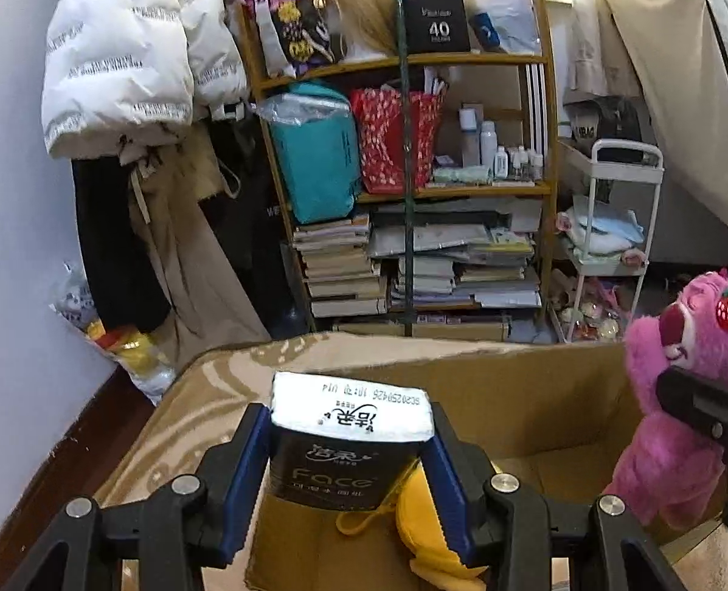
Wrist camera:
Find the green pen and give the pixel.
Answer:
No green pen in view, so I can't say.
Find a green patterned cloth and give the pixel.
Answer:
I don't see a green patterned cloth.
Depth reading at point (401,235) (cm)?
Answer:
95.1 centimetres
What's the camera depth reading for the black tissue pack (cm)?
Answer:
9.3 centimetres
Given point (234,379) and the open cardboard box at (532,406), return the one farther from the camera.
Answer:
point (234,379)
